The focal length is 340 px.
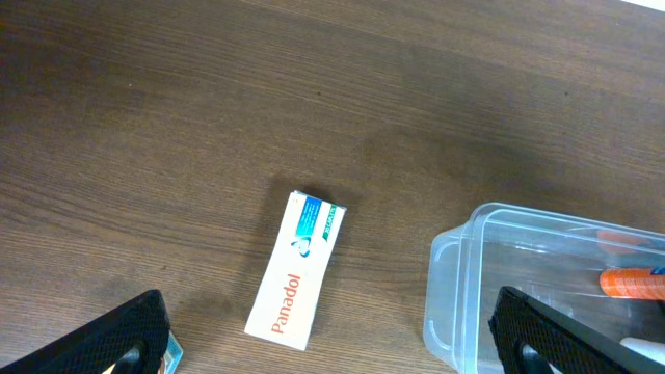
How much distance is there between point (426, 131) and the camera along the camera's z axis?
36.4 centimetres

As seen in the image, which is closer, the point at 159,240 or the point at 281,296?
the point at 281,296

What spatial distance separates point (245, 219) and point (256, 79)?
0.15m

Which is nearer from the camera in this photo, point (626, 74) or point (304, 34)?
point (304, 34)

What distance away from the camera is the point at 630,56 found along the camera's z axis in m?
0.43

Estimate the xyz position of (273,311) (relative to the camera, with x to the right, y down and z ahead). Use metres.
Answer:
(-0.048, 0.099, 0.271)

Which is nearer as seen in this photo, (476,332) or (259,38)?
(476,332)

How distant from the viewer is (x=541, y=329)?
0.07 metres

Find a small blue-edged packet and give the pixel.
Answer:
[171,352]

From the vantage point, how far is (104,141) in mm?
314

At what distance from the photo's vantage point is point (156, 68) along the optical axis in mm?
340

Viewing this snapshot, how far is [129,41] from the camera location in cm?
34.3

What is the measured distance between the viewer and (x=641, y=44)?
442 millimetres

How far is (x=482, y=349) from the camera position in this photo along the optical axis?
0.31 m

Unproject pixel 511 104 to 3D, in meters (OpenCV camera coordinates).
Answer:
(0.206, -0.097, 0.388)

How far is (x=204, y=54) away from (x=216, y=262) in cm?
21.4

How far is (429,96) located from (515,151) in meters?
0.11

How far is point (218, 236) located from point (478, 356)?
0.868 feet
